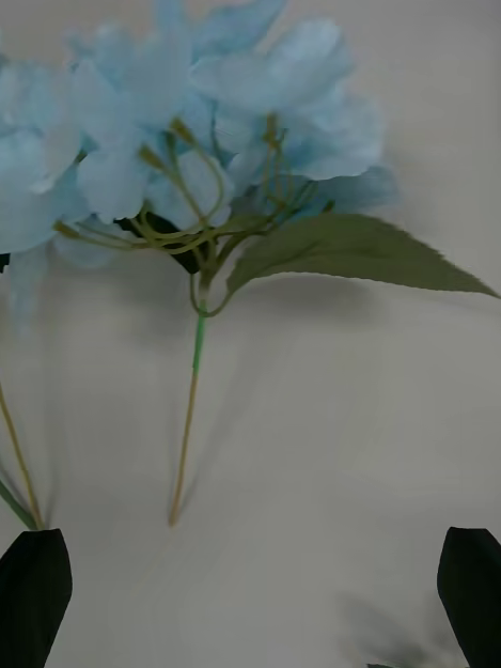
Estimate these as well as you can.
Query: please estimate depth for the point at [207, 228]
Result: 17.2cm
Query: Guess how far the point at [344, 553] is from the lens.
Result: 26.8cm
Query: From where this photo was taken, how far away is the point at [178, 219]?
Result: 16.6cm
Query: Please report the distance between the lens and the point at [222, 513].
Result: 27.8cm
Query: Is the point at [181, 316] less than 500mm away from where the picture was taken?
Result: Yes
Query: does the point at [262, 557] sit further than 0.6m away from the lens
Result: No
